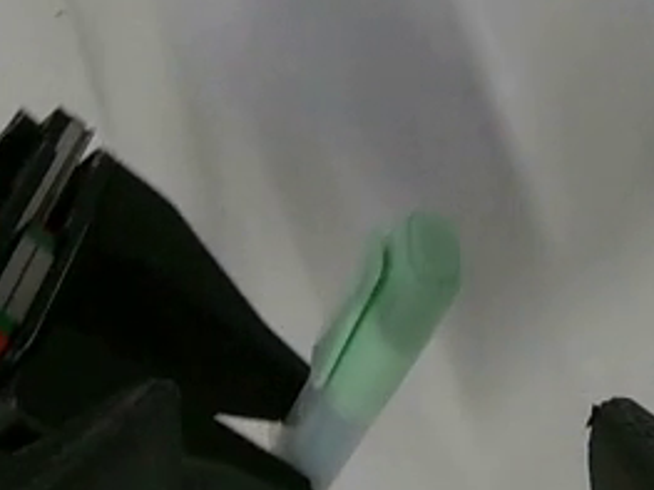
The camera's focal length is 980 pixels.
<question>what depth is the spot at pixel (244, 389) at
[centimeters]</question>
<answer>24.2 cm</answer>
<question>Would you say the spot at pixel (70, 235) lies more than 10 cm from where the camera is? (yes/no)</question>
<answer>Yes</answer>
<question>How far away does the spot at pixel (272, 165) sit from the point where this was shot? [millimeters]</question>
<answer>400 mm</answer>
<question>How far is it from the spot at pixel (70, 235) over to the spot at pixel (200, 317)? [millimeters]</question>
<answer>38 mm</answer>
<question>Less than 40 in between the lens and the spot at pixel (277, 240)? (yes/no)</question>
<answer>Yes</answer>
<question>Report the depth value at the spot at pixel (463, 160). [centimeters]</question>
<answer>33.0 cm</answer>
